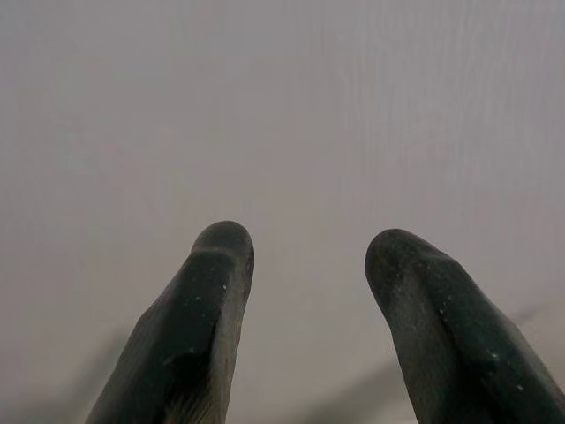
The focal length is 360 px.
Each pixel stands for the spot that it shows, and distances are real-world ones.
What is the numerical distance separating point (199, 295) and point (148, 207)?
10.2 cm

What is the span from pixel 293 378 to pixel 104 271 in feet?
0.647

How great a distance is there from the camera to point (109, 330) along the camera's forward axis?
20.8cm

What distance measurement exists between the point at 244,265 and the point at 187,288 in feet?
0.070

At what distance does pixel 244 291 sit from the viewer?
0.089 m

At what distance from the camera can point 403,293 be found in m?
0.080

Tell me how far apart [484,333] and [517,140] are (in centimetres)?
13.6

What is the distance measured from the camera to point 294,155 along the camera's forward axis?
15.1cm

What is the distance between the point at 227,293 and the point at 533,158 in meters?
0.169

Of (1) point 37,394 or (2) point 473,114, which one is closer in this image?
(2) point 473,114

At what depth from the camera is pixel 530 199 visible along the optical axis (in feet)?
0.618

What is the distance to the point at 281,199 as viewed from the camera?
6.50 inches

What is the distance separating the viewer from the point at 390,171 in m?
0.164

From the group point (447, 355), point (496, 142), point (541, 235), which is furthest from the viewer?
point (541, 235)

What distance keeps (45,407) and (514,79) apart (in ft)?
1.184

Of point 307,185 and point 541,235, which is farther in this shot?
point 541,235

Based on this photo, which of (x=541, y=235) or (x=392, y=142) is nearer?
(x=392, y=142)

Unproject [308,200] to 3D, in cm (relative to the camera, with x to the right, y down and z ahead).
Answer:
(1.1, -0.5, 16.8)

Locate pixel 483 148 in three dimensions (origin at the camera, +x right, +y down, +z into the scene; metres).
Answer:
(0.089, -0.028, 0.161)

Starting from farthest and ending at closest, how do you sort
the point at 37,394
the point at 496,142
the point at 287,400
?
the point at 287,400 > the point at 37,394 > the point at 496,142

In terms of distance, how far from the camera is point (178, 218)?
0.532 ft

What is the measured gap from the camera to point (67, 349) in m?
0.215

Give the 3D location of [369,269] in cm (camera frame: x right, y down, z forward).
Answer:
(2.4, 1.6, 10.1)
